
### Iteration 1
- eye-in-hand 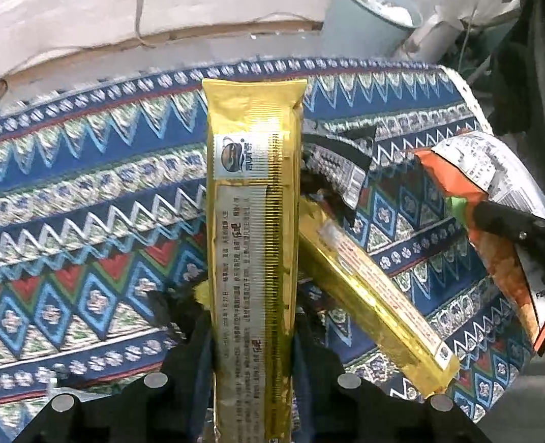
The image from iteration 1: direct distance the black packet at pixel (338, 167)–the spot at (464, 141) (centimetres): 9.3
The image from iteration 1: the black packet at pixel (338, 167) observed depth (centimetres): 22.2

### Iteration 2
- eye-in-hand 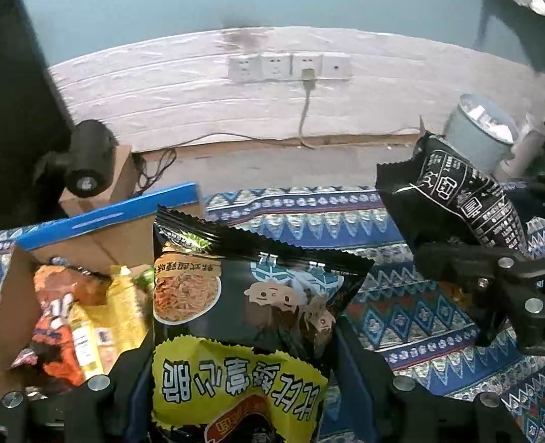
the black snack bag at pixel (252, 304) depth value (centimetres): 9.4
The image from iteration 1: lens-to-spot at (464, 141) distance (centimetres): 16.8

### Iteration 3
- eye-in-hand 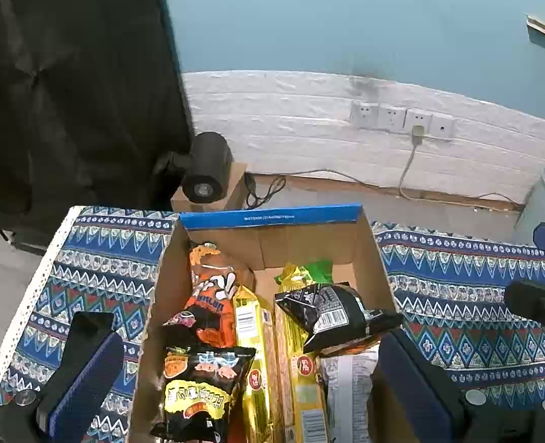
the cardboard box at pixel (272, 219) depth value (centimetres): 37.5
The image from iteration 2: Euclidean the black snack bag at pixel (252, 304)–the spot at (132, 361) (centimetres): 4.2
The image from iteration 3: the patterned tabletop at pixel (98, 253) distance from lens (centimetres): 45.2
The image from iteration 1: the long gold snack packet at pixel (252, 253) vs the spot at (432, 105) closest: long gold snack packet at pixel (252, 253)
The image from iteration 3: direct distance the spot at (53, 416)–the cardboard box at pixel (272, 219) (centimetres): 33.1
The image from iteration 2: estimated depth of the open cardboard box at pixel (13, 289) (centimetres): 23.5
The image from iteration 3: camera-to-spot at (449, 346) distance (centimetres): 33.6
